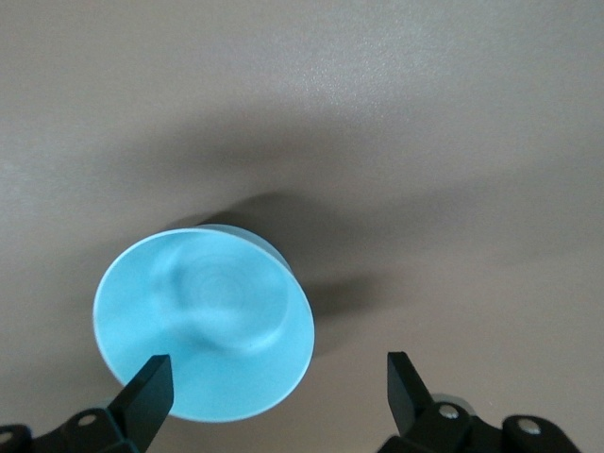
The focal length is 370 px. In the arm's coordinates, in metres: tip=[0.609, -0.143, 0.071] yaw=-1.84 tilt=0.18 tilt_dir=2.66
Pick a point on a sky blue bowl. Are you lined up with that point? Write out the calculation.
Sky blue bowl: pixel (209, 296)
Where the gripper would land: (290, 288)
Error right in the picture ≈ -0.055 m
Error up in the picture ≈ -0.008 m
Picture right, in the arm's axes = (cos(yaw), sin(yaw)) = (cos(-1.84), sin(-1.84)) = (-0.266, -0.964)
Picture up, in the arm's axes = (-sin(yaw), cos(yaw)) = (0.964, -0.266)
Move = error right × picture right + error up × picture up = -0.055 × (-0.266, -0.964) + (-0.008) × (0.964, -0.266) = (0.007, 0.055) m
New position = tip + move = (0.609, -0.143) + (0.007, 0.055) = (0.616, -0.088) m
Length of the move = √(0.007² + 0.055²) = 0.055 m
Lined up (within 0.02 m)? 0.055 ≥ 0.02, so no
